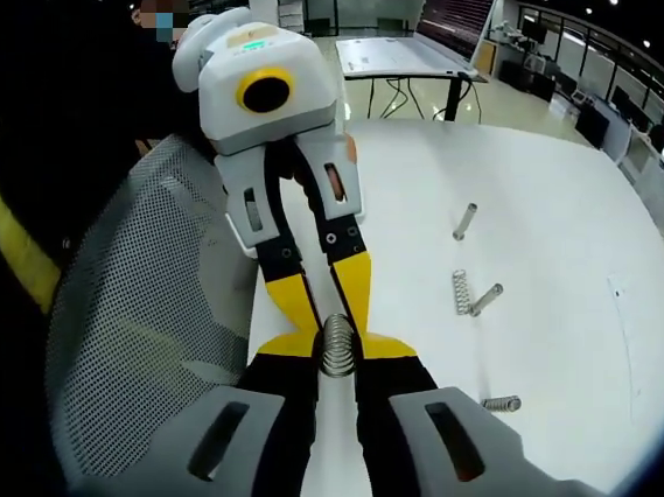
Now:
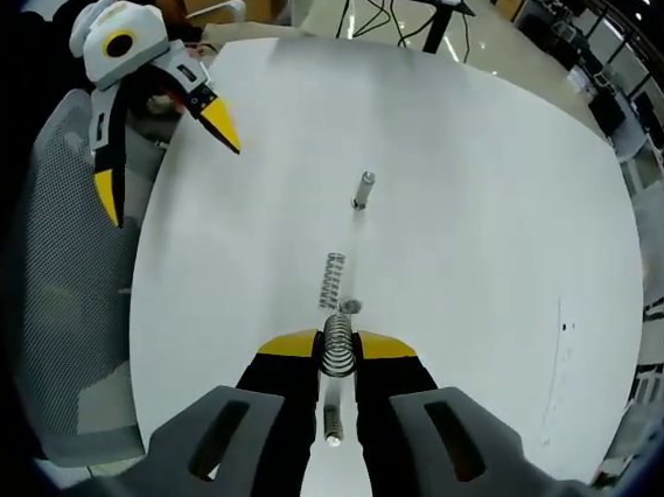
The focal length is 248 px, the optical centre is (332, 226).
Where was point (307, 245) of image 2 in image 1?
[433, 270]
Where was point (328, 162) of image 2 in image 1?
[425, 209]
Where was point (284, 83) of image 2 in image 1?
[363, 155]
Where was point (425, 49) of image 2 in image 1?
[446, 118]
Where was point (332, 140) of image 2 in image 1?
[421, 194]
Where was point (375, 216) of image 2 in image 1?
[471, 241]
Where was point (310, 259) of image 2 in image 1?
[439, 279]
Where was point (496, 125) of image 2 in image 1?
[520, 164]
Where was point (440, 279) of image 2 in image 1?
[526, 275]
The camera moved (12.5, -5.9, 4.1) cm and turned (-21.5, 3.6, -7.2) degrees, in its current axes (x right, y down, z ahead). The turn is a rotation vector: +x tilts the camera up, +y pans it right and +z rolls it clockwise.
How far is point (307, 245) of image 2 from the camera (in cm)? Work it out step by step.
Match in image 1: (433, 270)
Lens distortion: too large to triangulate
Depth by eye ≈ 24.1 cm
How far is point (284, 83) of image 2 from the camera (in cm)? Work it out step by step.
Match in image 1: (363, 155)
Lens distortion: too large to triangulate
Depth by eye ≈ 31.0 cm
